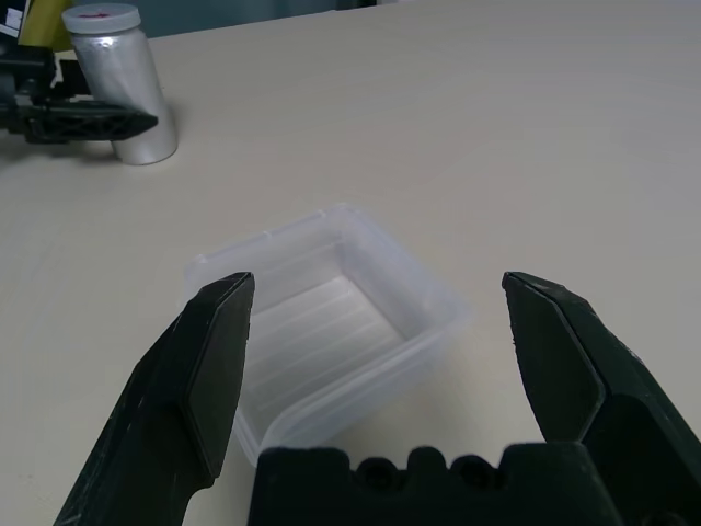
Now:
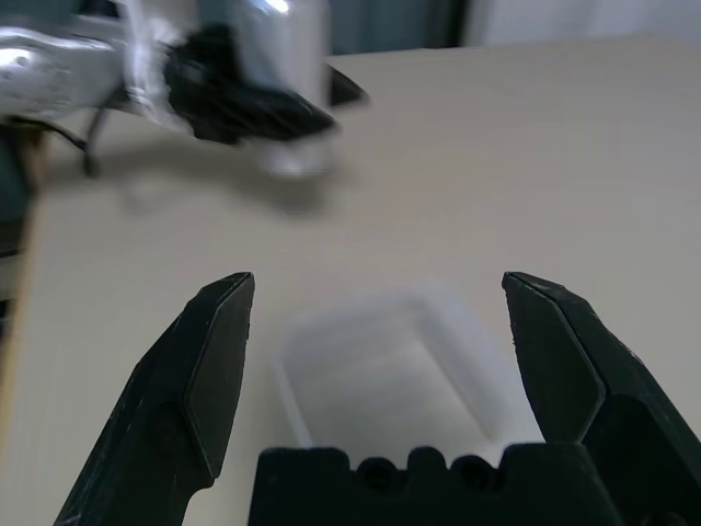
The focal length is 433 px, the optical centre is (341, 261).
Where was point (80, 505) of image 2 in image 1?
on the gripper
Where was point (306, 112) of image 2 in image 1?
moved
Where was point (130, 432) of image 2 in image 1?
on the gripper
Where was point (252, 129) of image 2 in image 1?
moved
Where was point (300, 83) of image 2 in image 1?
moved
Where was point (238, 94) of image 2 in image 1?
moved
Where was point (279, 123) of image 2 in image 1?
moved
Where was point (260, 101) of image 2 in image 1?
moved
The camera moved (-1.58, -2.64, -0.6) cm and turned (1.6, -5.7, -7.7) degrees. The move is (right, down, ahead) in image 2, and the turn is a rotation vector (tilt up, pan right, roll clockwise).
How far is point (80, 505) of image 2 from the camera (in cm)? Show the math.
Match in image 1: it moves with the camera, so can't triangulate
Estimated depth ≈ 6.0 cm
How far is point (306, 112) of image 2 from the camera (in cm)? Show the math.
Match in image 1: it moved, so can't triangulate
Estimated depth ≈ 26.3 cm
